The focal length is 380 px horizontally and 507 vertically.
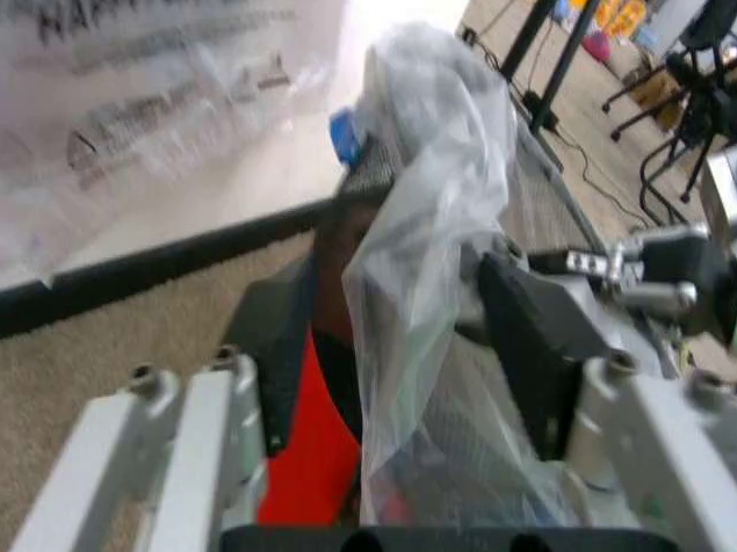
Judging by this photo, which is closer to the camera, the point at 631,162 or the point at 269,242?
the point at 269,242

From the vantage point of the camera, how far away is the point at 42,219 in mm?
237

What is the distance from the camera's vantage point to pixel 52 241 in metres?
0.245

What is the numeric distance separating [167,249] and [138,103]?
8.58 inches

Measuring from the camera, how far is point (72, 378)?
1.295 ft

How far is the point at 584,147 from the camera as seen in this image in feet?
5.906

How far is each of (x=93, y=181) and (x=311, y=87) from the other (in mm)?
230

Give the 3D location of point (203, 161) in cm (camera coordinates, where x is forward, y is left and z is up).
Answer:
(34.3, 15.1, 7.9)

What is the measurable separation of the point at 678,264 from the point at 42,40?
387 millimetres

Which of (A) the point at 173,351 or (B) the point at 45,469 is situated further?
(A) the point at 173,351

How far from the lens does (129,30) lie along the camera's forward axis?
249mm

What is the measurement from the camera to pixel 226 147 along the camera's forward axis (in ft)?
1.188

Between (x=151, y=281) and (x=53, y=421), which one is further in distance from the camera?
(x=151, y=281)

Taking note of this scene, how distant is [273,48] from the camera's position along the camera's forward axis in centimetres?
36.1

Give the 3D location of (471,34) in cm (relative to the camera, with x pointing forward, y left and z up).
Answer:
(188.1, -51.9, 90.9)

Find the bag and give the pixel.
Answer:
[427, 230]

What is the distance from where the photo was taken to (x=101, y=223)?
272 mm

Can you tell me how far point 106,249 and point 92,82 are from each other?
21.5 centimetres
